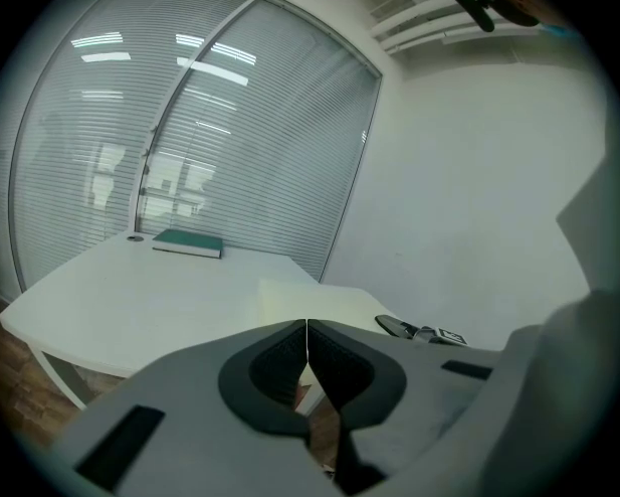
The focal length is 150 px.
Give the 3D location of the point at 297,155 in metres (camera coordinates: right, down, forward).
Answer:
(-0.064, -0.499, 0.735)

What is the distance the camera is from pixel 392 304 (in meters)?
0.922

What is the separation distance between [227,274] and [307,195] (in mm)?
603

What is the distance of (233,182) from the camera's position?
2.064 feet

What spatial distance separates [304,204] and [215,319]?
722 mm

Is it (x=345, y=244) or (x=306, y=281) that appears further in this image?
(x=345, y=244)

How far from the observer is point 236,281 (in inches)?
17.30

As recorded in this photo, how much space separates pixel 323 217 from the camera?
94.0cm

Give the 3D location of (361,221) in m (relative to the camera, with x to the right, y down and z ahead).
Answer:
(0.376, -0.195, 1.070)

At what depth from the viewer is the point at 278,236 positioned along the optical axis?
828 mm

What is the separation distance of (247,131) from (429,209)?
108.1cm

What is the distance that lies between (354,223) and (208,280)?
36.99 inches

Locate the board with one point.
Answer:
(318, 297)

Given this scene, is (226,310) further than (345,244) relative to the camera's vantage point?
No

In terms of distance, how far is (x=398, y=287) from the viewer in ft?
2.965

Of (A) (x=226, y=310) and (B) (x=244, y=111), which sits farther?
(B) (x=244, y=111)

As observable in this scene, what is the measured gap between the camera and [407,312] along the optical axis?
0.838 metres

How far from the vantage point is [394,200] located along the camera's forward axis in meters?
0.913
